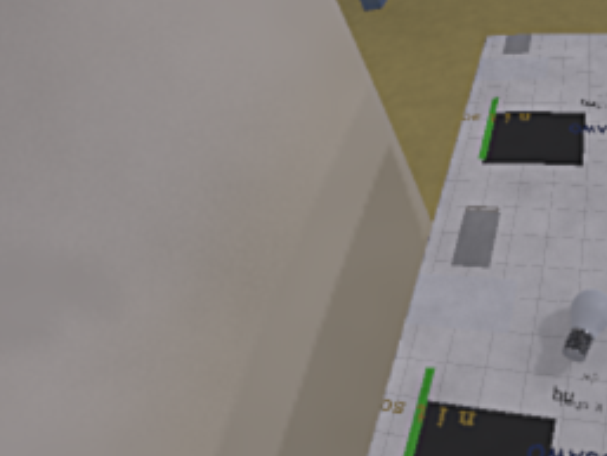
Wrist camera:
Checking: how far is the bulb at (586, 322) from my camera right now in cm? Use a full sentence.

Relative to the camera, the bulb at (586, 322) sits at a depth of 22.4 centimeters.

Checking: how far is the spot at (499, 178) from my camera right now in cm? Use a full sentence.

Relative to the camera, the spot at (499, 178) sits at a depth of 33.9 centimeters.

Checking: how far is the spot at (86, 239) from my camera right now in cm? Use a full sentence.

Relative to the camera, the spot at (86, 239) sits at a depth of 28.6 centimeters.

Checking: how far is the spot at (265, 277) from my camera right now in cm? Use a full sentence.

Relative to the camera, the spot at (265, 277) sits at a depth of 43.2 centimeters.

